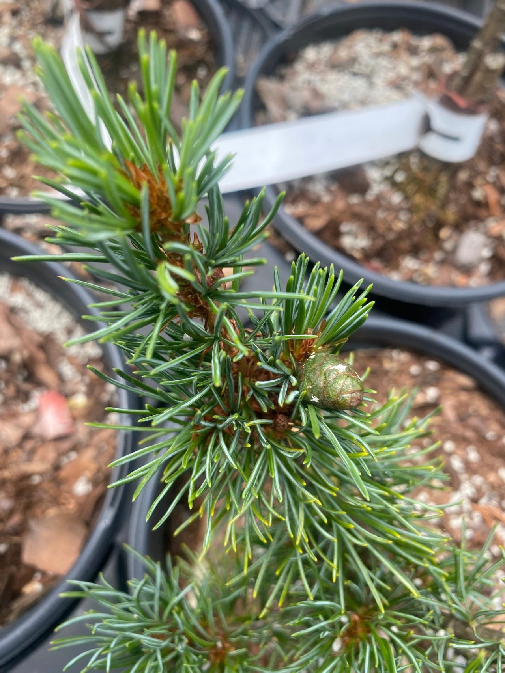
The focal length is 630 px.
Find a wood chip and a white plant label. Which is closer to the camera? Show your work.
Wood chip: at (54, 542), depth ≈ 28.5 cm
White plant label: at (317, 131), depth ≈ 35.7 cm
Depths: 28.5 < 35.7
Answer: wood chip
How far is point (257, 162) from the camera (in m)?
0.345
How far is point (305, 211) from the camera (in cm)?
36.6
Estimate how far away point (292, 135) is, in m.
0.353
